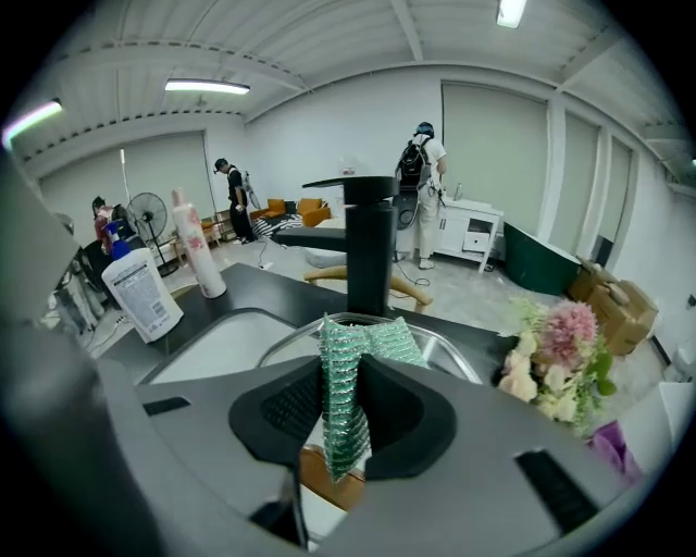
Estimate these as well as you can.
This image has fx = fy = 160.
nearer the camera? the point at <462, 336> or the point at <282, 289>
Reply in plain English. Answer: The nearer one is the point at <462, 336>.
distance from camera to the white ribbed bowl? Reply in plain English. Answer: No white ribbed bowl in view, so I can't say.
